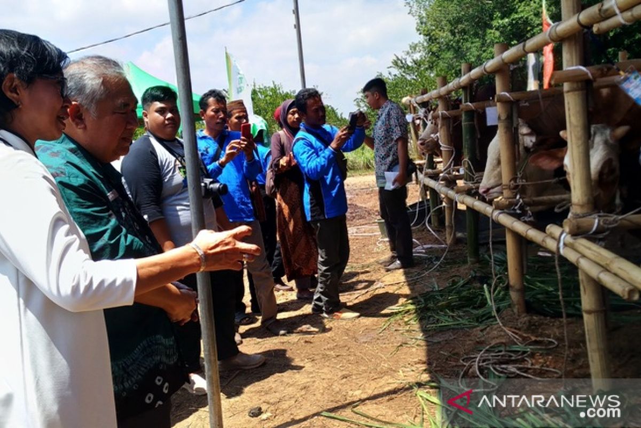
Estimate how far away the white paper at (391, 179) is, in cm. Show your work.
Edge pixels: (391, 171), (391, 190)
Actual size ≈ 17.9 cm
Size in the image = 190 - 171 = 19 px
Focal length ≈ 550 px
Distance = focal length × actual size / size in the image = 550 × 17.9 / 19 = 518.2 cm
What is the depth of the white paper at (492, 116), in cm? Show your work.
Edge pixels: (491, 106), (492, 125)
Actual size ≈ 13.1 cm
Size in the image = √((492 - 491)² + (125 - 106)²) = 19 px
Distance = focal length × actual size / size in the image = 550 × 13.1 / 19 = 379.2 cm
